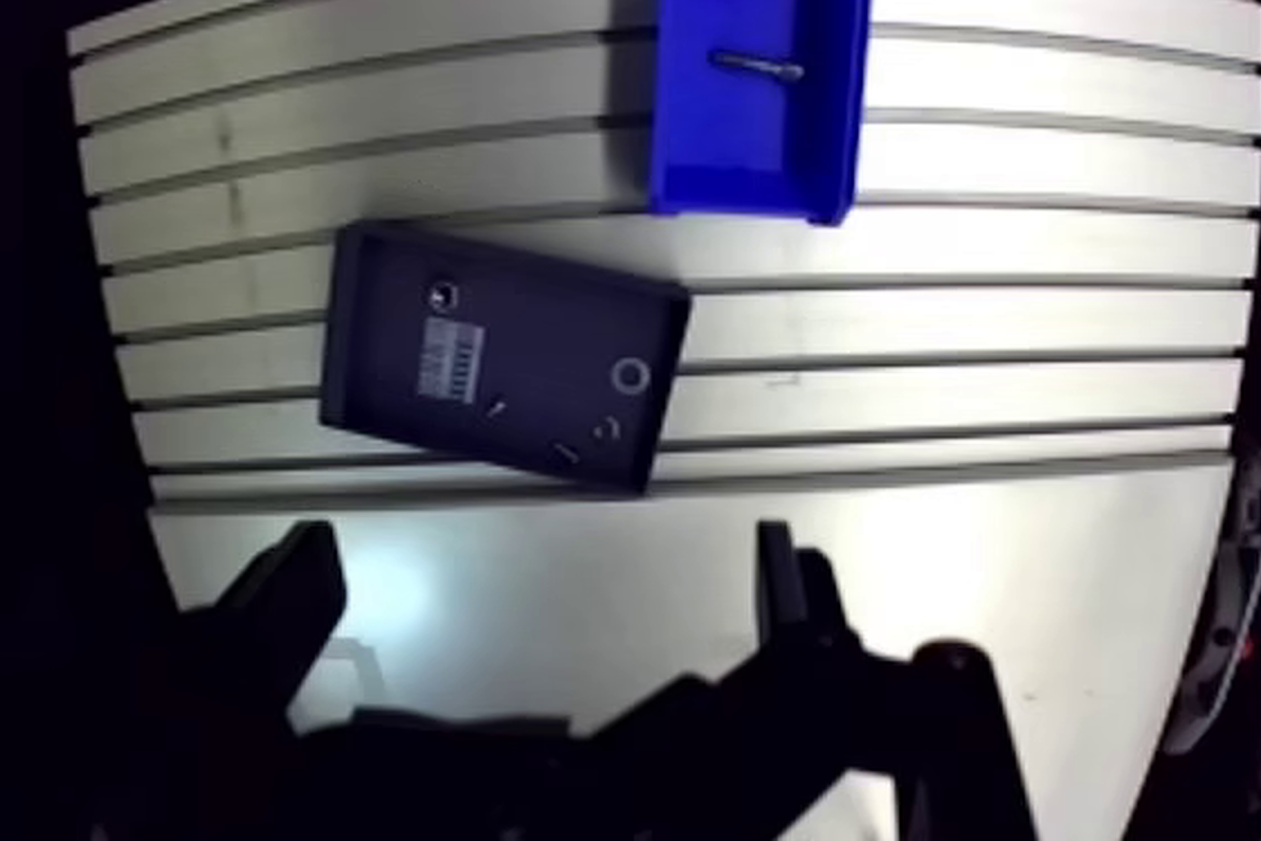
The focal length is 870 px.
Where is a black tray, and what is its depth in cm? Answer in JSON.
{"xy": [504, 349], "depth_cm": 50.7}
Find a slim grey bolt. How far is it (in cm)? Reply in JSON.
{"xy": [781, 70], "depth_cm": 44.1}
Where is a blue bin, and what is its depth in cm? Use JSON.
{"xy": [756, 131], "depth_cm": 46.4}
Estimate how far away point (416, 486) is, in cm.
54.8
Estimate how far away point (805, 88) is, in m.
0.454
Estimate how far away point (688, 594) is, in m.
0.570
